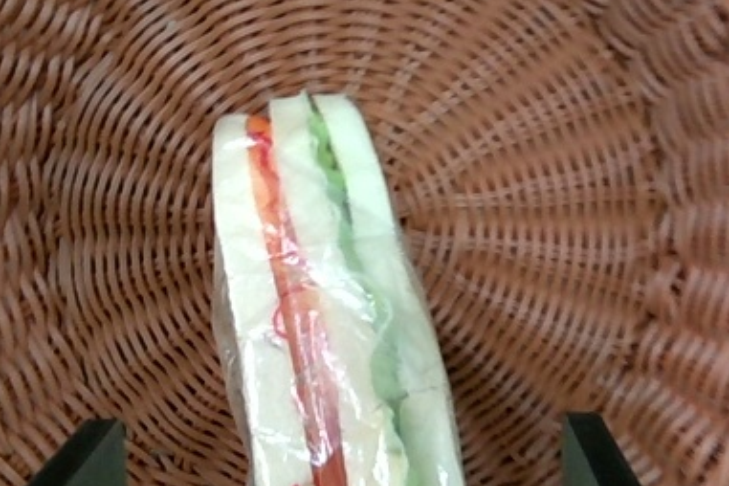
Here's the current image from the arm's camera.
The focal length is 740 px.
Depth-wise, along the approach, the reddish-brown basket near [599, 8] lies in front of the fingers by 4.1 inches.
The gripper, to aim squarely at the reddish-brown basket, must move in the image up.
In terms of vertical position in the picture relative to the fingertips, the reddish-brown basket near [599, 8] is further up.
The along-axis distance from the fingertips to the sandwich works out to 0.4 inches.
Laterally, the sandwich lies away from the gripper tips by 0.1 inches left.
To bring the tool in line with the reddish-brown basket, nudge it right.
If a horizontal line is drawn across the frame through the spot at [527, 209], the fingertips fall below it.
